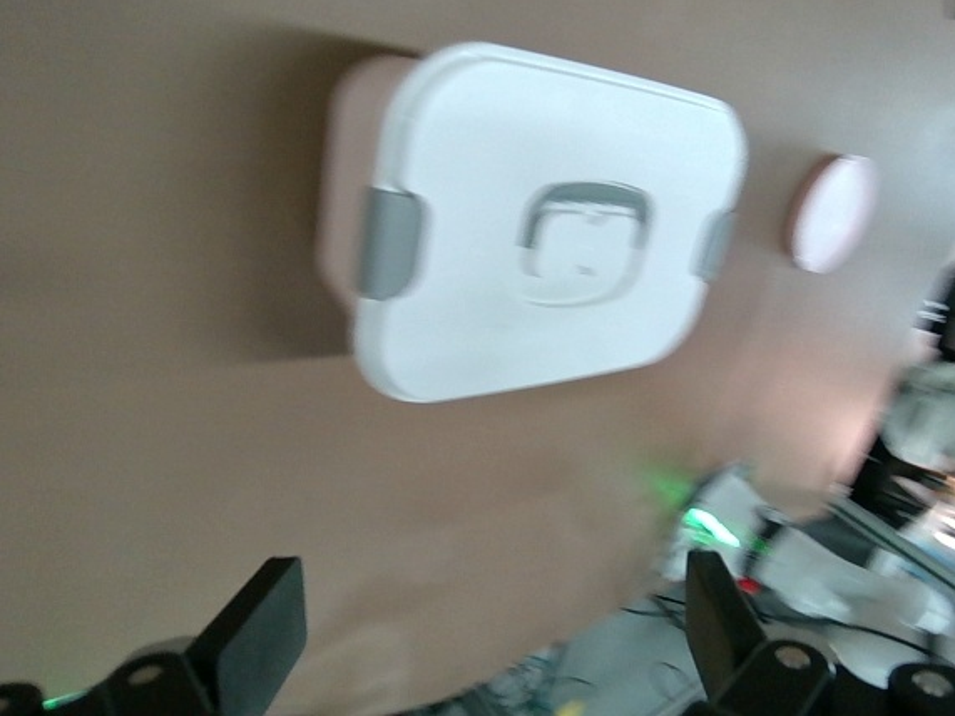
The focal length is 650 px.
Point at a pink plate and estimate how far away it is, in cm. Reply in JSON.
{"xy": [830, 209], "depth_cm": 97.0}
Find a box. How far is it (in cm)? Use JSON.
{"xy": [552, 225], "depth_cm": 45.2}
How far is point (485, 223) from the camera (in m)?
0.413
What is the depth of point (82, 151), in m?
0.393
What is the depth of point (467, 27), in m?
0.513
